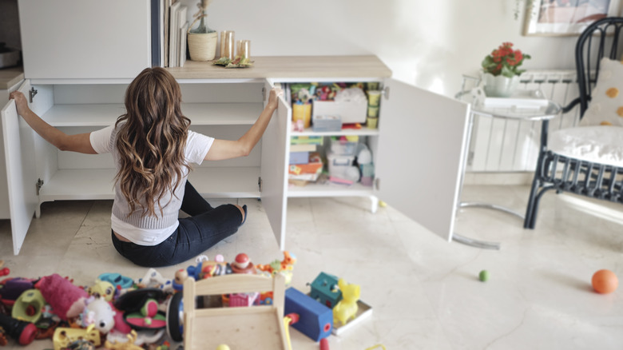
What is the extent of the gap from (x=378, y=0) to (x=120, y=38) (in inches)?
50.0

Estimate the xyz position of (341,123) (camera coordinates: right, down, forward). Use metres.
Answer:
(0.14, -0.24, 2.88)

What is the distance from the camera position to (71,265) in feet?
7.98

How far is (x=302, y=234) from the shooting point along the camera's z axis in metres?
2.82

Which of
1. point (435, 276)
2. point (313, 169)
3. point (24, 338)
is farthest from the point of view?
point (313, 169)

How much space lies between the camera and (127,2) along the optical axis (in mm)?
2512

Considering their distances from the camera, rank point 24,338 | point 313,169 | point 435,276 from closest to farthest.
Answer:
point 24,338 < point 435,276 < point 313,169

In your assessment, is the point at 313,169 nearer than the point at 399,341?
No

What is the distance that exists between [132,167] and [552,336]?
1.57 metres

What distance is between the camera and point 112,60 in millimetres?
2578

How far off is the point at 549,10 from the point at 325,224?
1602 millimetres

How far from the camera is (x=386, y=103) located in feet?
9.16

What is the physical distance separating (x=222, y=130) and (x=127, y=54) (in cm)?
68

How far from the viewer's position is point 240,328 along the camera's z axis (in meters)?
1.80

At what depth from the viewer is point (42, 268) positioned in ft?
7.85

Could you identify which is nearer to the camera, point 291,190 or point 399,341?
point 399,341

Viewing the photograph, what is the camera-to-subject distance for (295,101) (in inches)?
114

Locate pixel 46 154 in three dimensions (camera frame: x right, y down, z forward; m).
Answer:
(-1.21, -0.09, 2.83)

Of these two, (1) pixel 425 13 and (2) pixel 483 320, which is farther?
(1) pixel 425 13

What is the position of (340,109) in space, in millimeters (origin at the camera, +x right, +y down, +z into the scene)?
(137, -309, 2912)

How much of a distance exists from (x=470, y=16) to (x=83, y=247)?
2.16m

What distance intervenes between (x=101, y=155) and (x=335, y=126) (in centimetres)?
117

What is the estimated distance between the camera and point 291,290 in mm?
2143
